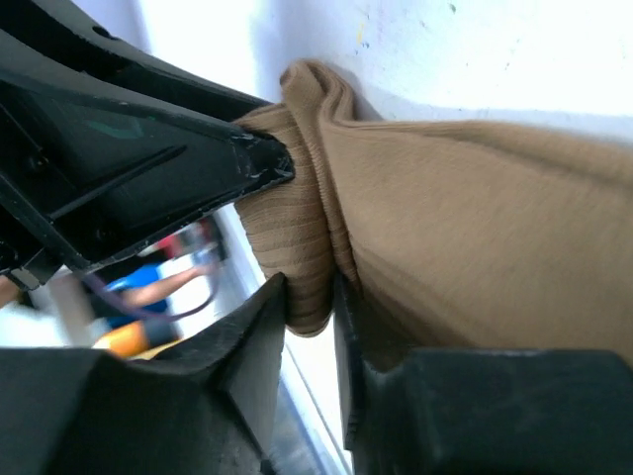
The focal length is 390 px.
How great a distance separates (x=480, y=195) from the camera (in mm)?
82

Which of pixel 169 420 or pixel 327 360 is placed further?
pixel 327 360

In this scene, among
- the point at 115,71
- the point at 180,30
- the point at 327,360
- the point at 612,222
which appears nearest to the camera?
the point at 612,222

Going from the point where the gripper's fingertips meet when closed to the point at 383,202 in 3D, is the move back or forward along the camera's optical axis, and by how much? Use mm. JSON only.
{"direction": "back", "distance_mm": 38}

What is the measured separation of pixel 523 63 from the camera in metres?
0.07

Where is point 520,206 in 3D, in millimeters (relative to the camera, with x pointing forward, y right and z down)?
(75, 38, -6)

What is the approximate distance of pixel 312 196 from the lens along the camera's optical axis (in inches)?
5.33

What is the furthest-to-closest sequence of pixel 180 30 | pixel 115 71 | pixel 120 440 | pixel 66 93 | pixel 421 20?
pixel 180 30 → pixel 115 71 → pixel 66 93 → pixel 421 20 → pixel 120 440

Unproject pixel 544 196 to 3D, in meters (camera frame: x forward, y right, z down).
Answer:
(0.070, 0.040, -0.007)

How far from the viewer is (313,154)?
128mm

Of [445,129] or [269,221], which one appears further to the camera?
[269,221]

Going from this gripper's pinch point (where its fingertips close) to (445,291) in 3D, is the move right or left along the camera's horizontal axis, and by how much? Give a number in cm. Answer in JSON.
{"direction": "right", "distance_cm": 3.7}

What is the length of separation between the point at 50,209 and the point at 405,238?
0.11 meters

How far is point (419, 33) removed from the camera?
0.09 metres

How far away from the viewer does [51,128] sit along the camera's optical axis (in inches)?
4.71

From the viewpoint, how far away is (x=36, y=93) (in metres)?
0.11

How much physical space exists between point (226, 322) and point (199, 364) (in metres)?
0.03

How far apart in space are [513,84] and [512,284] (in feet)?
0.13

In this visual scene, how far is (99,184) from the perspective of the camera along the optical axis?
0.13 meters

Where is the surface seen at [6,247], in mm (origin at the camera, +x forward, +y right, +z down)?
(129, -107, 4)

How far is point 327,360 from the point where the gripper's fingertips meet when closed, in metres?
0.10

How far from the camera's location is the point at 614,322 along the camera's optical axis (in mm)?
65

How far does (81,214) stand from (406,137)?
11.3 cm

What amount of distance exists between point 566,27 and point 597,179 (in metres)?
0.02

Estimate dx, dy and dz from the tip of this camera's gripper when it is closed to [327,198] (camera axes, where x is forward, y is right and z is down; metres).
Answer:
(-0.017, 0.006, -0.031)

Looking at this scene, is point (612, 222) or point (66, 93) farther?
point (66, 93)

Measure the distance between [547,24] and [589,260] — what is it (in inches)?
1.57
